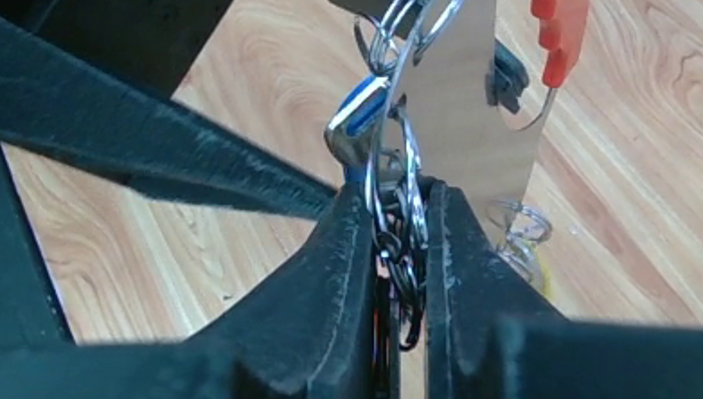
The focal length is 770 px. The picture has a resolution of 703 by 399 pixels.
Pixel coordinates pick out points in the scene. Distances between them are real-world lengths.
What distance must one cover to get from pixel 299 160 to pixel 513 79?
10.97 inches

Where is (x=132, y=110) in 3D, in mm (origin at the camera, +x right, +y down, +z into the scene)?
(-39, -16, 140)

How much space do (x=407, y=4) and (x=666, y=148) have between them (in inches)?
12.07

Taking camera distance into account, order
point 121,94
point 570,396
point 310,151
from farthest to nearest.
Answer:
point 310,151 > point 121,94 > point 570,396

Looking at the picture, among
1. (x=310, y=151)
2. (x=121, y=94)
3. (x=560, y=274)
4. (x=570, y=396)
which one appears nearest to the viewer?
(x=570, y=396)

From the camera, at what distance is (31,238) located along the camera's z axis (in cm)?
45.1

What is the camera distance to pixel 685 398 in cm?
3.2

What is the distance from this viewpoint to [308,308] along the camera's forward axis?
89mm

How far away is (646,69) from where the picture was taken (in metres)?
0.428

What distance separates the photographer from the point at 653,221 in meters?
0.395

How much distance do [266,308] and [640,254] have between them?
1.112 feet

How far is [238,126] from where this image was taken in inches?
17.98

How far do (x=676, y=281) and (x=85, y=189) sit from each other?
329 mm

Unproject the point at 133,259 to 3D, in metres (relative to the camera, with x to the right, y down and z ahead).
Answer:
(-0.118, 0.032, 0.436)

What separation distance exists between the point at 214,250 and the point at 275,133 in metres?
0.075

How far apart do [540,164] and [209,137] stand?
30.2 centimetres

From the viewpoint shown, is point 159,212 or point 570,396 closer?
point 570,396

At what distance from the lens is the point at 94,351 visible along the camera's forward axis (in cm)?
3.6

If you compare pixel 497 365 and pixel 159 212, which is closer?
pixel 497 365

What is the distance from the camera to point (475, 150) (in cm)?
18.2

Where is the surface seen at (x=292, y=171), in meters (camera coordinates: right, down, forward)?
(-0.011, -0.006, 0.153)

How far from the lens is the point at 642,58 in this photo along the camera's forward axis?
0.431 meters

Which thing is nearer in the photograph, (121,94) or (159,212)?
(121,94)
